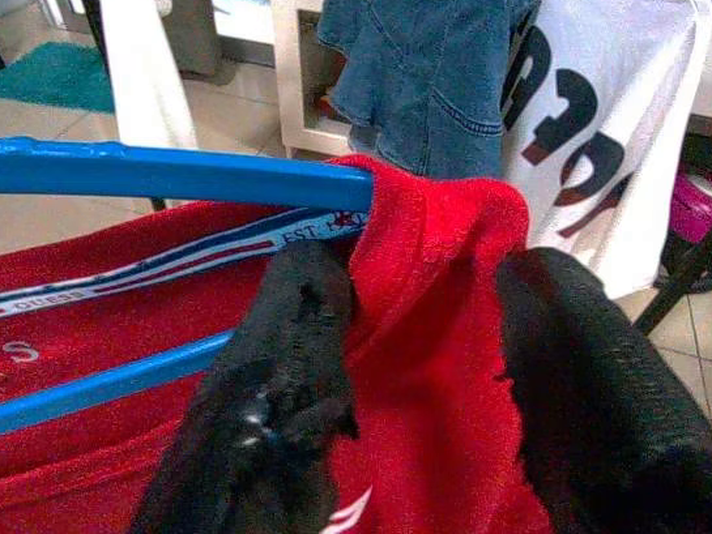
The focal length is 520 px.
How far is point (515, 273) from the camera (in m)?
0.08
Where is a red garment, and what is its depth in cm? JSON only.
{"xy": [32, 474], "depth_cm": 13.7}
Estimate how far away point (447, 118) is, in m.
0.48
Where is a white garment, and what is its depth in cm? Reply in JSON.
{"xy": [614, 45], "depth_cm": 44.1}
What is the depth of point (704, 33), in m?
0.38
